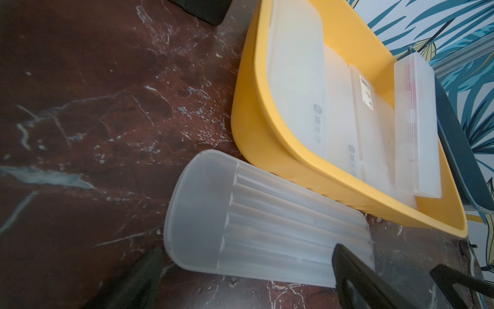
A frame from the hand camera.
EE-frame delta to the yellow tray at (268, 145) - Right: 0.014 meters, up: 0.042 meters and forward: 0.040 meters
measured fingertip distance to the barcode sticker at (364, 85) - 0.318 meters
